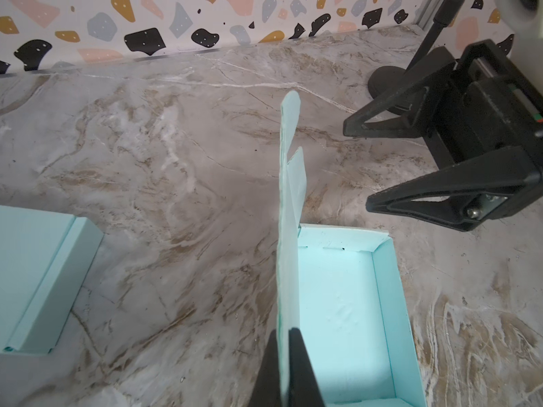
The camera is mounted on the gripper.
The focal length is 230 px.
Q: The gripper needs to line up with the box at x=29, y=250; what side-to-side move does that take? I need it in millimeters. Digits only. Count left as positive.
A: 208
Q: After a 230 mm push forward along its pointing axis, is the end effector still shy of the box at x=29, y=250?
A: No
